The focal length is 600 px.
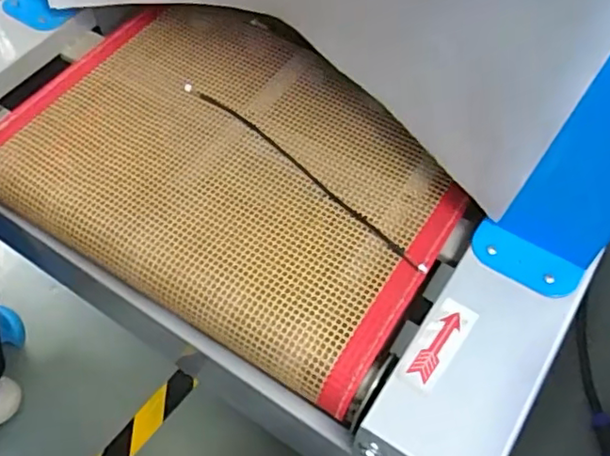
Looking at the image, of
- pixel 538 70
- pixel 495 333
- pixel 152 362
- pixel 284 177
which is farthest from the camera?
pixel 152 362

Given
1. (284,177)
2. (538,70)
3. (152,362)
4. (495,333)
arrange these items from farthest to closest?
(152,362) > (284,177) > (495,333) > (538,70)

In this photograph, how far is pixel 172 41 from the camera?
586mm

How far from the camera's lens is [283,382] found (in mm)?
447

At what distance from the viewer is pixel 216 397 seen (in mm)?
961

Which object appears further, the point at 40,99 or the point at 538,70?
the point at 40,99

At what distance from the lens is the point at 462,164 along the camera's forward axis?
0.458 meters

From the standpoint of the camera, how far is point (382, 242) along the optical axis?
1.552 feet

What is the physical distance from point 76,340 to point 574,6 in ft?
3.100

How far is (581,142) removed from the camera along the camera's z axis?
0.366m

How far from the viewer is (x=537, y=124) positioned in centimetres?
39.0

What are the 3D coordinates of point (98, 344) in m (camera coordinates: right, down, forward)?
(-0.355, 0.201, 1.020)

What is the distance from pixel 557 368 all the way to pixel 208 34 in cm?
78.1

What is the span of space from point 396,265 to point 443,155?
94 mm

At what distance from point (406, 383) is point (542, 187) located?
6.26 inches

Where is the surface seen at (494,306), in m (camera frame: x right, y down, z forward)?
(0.135, 0.056, 0.434)

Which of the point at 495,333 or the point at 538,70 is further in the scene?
the point at 495,333

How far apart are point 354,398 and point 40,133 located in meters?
0.355

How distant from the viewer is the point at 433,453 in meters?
0.378

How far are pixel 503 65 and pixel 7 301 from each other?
3.210 feet

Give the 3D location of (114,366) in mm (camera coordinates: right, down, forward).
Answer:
(-322, 234, 1002)

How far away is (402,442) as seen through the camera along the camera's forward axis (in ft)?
1.247
